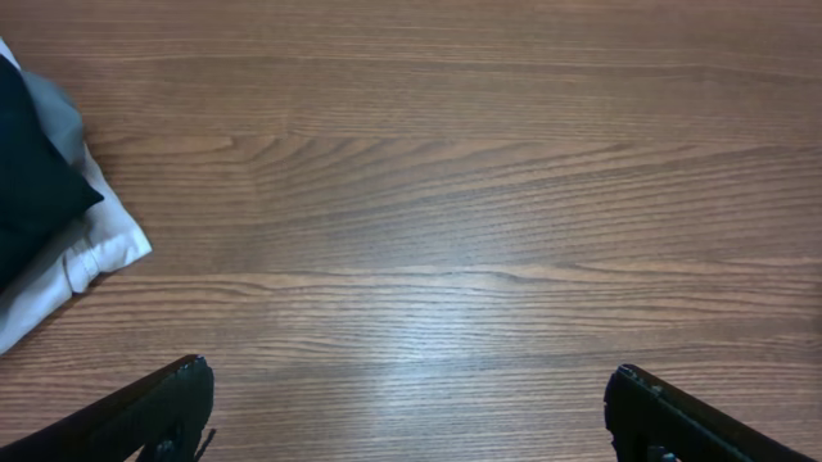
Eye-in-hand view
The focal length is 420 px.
[request] Forward gap along the gripper's pointing direction between gripper tips and the cloth at x=100, y=244? Roughly is fine.
[reply] 18 cm
[request] Forward gap along the gripper's pointing direction between gripper tips and the black garment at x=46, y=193? Roughly is fine.
[reply] 14 cm
[request] The cloth at x=100, y=244: left or right of the hand?
[reply] left
[request] left/right distance from the fingertips to the black garment
Roughly is fine.
[reply] left 20 cm
